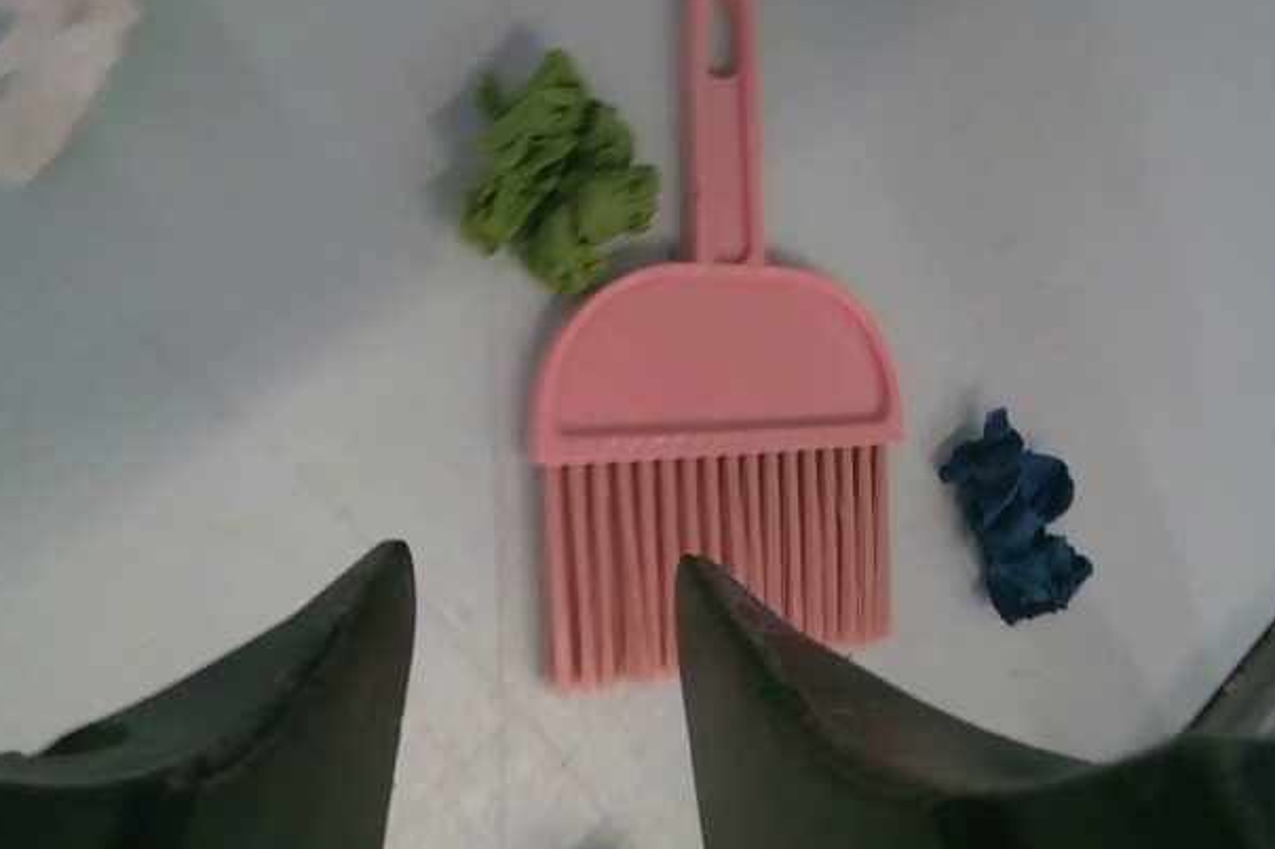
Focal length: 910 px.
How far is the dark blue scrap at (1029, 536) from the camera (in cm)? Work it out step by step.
True span: about 6.7 cm
Edge pixels: (983, 421), (1059, 609)
Span in the image = sqrt((1059 - 983)^2 + (609 - 421)^2) = 203 px
Depth = focal length * true span / span in the image = 910 * 6.7 / 203 = 30.0 cm
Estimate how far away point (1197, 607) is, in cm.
35.2
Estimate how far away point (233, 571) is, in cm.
21.3
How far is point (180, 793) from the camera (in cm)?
5.4
